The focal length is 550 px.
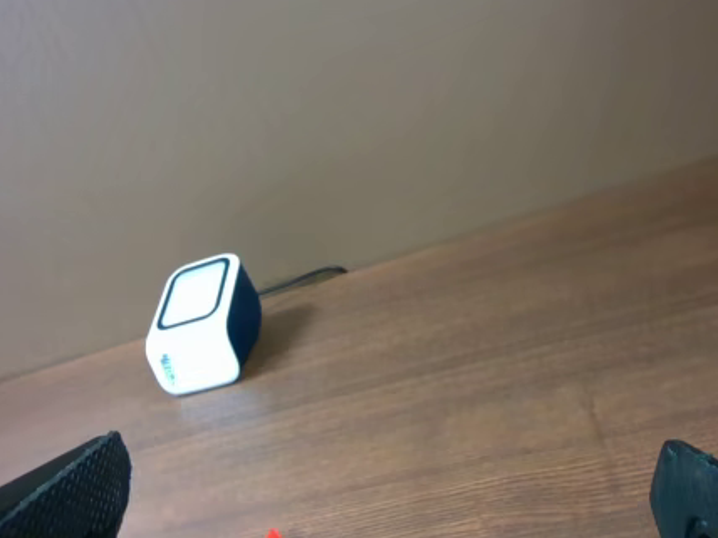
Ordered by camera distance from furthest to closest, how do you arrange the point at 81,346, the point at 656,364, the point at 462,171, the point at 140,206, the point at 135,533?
the point at 81,346
the point at 140,206
the point at 462,171
the point at 135,533
the point at 656,364

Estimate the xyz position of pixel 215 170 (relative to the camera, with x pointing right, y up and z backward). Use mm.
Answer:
(-157, 109, -608)

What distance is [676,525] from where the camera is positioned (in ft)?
0.276

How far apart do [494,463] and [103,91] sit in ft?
1.719

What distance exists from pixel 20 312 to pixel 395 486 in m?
0.589

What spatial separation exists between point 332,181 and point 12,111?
0.345 m

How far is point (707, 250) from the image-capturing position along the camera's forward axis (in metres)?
0.424

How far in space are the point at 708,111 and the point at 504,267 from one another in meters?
0.278

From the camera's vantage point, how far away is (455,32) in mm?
526

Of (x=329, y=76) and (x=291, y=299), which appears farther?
(x=291, y=299)

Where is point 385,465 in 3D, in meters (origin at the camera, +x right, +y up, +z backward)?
(0.018, -0.129, -0.357)

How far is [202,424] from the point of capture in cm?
48.3

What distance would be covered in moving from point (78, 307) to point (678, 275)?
671 mm

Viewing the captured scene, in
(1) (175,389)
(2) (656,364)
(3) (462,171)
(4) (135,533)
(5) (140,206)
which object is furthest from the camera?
(5) (140,206)

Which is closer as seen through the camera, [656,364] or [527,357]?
[656,364]

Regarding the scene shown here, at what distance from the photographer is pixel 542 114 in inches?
21.91

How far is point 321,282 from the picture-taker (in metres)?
0.656

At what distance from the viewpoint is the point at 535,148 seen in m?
0.574

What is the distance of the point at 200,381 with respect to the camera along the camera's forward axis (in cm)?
52.3

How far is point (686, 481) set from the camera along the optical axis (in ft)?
0.267

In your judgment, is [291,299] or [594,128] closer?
[594,128]

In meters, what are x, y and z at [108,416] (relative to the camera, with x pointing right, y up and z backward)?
(-0.251, -0.148, -0.561)

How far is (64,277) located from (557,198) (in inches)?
23.41
